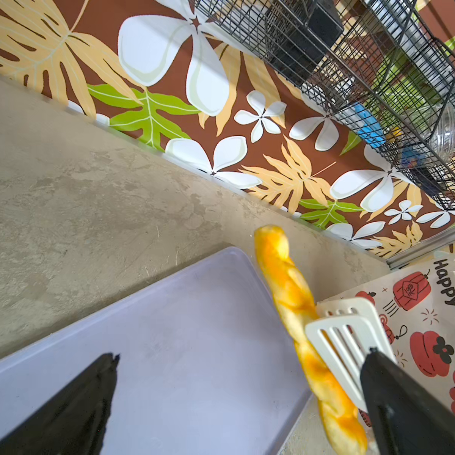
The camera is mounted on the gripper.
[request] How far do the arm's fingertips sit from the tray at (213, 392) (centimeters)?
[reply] Approx. 29.4 centimetres.
